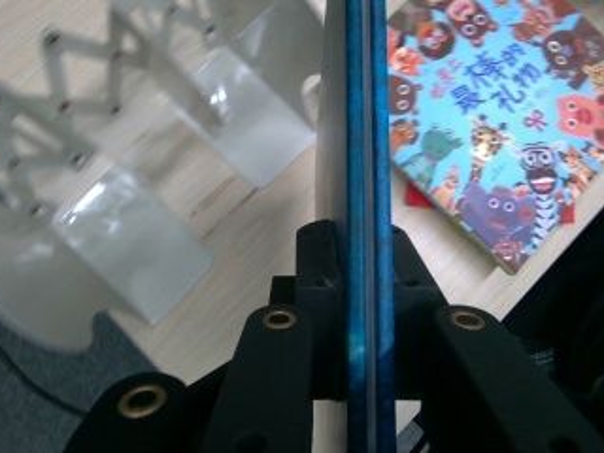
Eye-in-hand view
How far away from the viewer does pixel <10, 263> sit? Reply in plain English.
It's 27cm away.
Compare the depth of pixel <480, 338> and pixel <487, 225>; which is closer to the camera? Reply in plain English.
Looks like pixel <480, 338>.
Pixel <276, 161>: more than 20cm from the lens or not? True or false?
True
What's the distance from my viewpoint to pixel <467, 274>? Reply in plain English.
Somewhere near 41cm.
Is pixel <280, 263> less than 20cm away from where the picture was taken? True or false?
False
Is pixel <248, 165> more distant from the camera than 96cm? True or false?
False
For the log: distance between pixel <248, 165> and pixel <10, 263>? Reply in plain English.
Close to 21cm.
